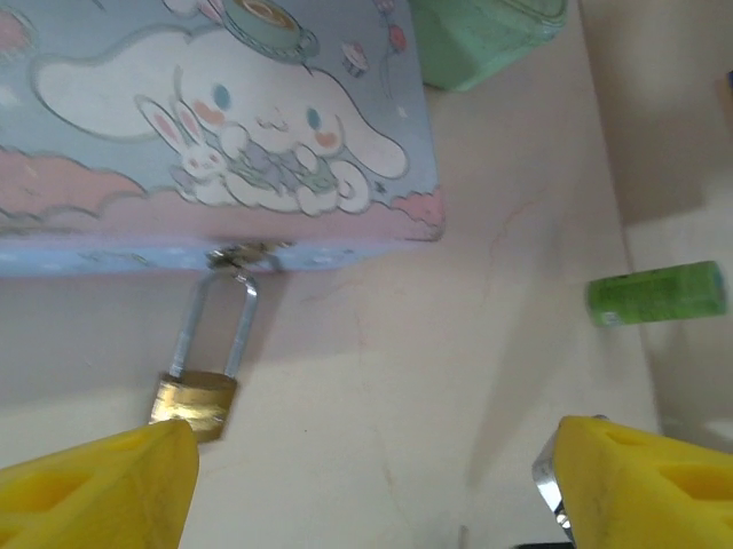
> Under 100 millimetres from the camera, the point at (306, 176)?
nope
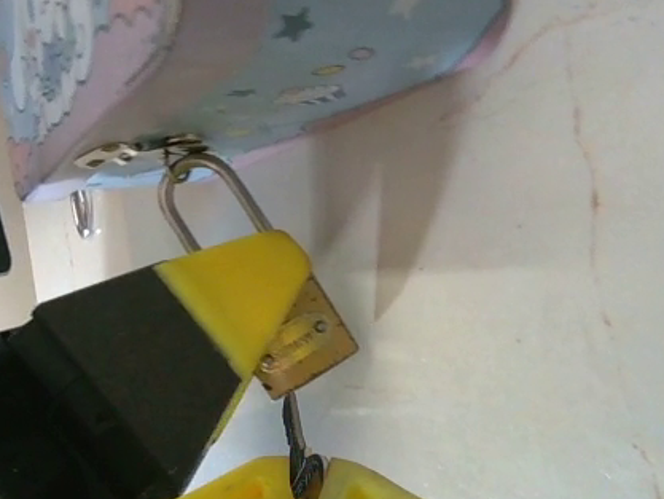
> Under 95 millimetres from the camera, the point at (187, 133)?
nope
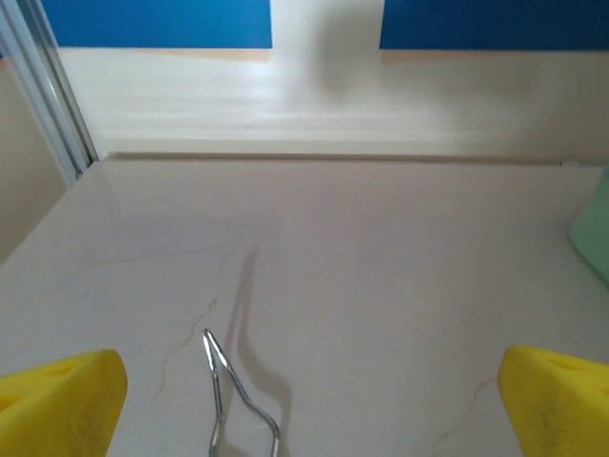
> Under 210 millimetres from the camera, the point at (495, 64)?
nope
